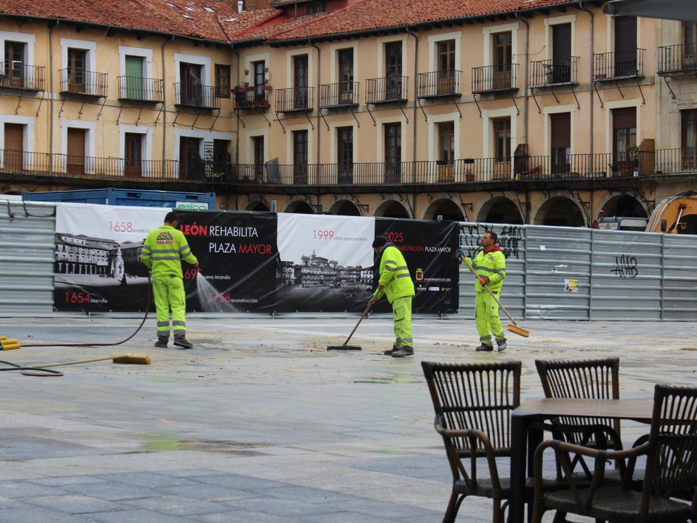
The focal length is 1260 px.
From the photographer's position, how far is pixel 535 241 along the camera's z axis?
29817 millimetres

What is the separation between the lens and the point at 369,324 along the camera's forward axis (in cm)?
2619

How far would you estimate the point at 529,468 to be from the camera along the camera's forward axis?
18.4 ft

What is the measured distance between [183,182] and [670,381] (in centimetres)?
4279

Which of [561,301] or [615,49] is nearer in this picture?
[561,301]

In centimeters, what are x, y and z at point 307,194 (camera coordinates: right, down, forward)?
(-186, -300, 5627)

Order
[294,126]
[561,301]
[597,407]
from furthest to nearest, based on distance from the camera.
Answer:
1. [294,126]
2. [561,301]
3. [597,407]

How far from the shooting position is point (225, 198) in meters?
58.5

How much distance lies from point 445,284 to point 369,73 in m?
27.3

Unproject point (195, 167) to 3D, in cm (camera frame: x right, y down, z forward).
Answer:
(-699, -431, 5735)

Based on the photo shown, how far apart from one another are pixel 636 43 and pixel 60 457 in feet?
139

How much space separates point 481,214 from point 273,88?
500 inches

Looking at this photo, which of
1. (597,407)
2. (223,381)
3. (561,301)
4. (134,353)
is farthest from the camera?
(561,301)

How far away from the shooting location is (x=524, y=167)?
162ft

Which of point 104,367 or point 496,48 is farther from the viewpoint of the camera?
point 496,48

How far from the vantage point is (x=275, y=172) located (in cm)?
5735

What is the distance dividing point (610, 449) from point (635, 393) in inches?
277

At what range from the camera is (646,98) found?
153 feet

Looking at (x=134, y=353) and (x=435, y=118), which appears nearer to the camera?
(x=134, y=353)

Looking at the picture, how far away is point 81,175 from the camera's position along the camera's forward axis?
52.7 metres

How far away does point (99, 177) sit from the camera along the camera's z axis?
5323cm

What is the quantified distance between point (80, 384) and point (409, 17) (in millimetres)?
43267

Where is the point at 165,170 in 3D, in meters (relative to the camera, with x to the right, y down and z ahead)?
(-8.13, -4.03, 55.81)
